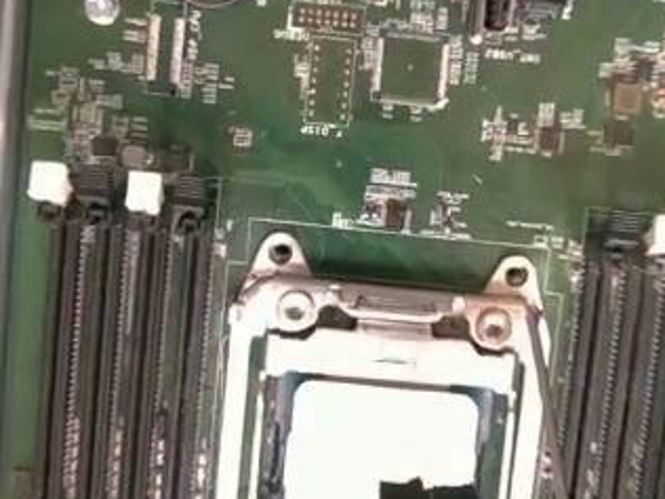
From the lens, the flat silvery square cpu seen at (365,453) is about 20.0 centimeters away.
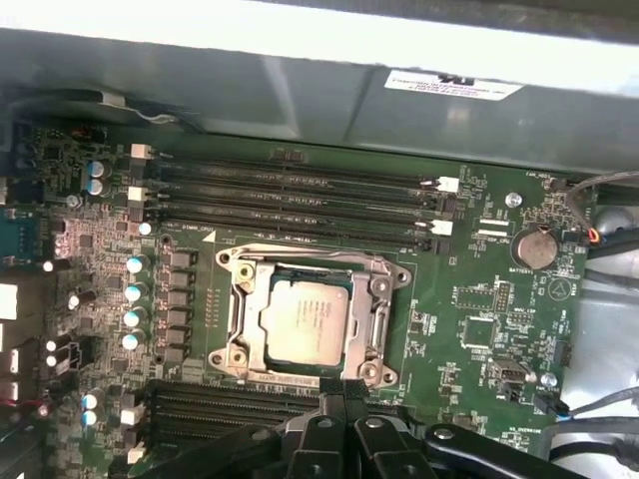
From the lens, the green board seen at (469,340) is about 21.7 centimeters away.
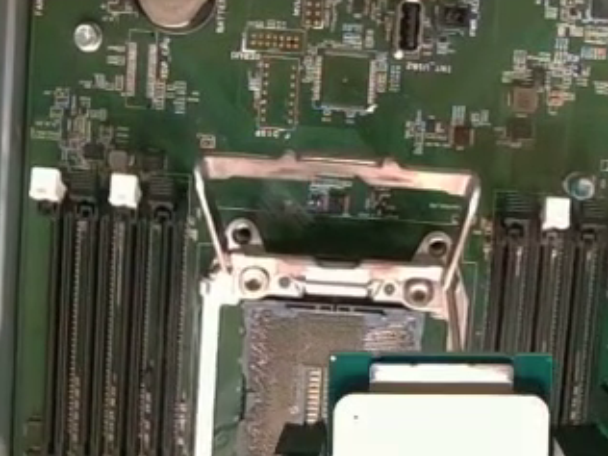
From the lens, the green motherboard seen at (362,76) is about 21.6 centimeters away.
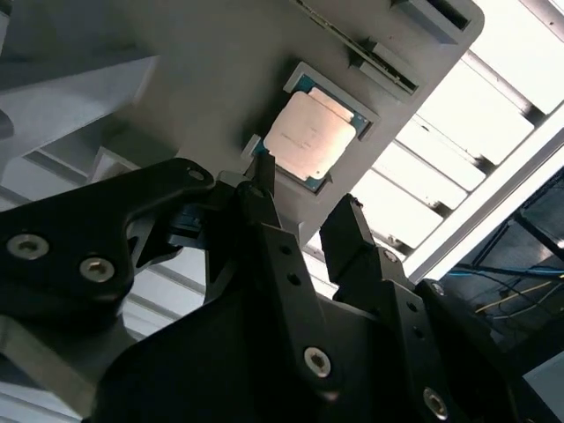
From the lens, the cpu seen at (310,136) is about 20.0 centimeters away.
